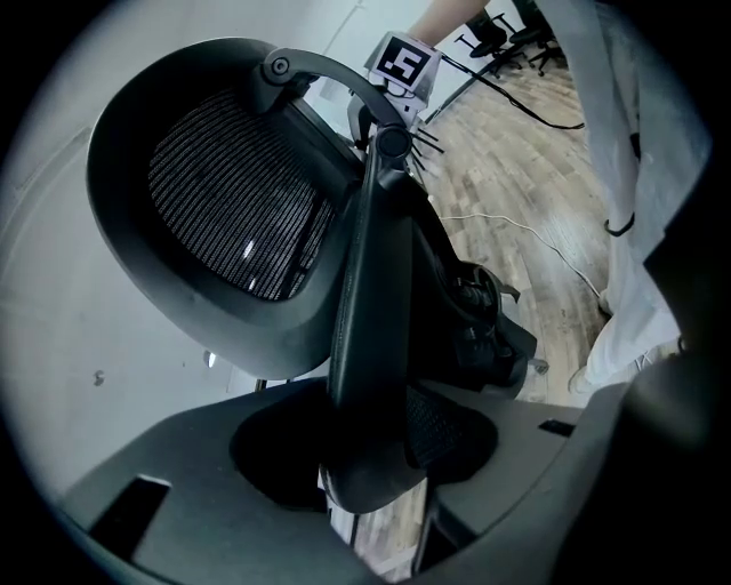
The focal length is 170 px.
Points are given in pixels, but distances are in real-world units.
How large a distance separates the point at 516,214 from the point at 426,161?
1695 mm

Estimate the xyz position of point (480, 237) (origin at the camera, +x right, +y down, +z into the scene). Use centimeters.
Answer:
(82.2, -39.2, 106.6)

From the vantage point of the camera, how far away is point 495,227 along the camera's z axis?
975 mm

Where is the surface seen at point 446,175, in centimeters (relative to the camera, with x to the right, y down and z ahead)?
(87.4, -126.2, 155.3)

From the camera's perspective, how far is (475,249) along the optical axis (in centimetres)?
108.0

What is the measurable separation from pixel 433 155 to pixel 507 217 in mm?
1618

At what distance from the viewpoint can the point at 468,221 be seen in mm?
1186

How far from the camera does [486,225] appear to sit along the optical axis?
1.042m

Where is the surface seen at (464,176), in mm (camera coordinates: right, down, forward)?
(942, -1099, 1324)

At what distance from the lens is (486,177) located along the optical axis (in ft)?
3.630

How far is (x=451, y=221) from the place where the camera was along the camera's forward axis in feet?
4.416

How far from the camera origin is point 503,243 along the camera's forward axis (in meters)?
0.905

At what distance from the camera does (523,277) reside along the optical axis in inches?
29.83

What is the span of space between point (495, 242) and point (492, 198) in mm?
402

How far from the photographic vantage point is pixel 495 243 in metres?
0.955
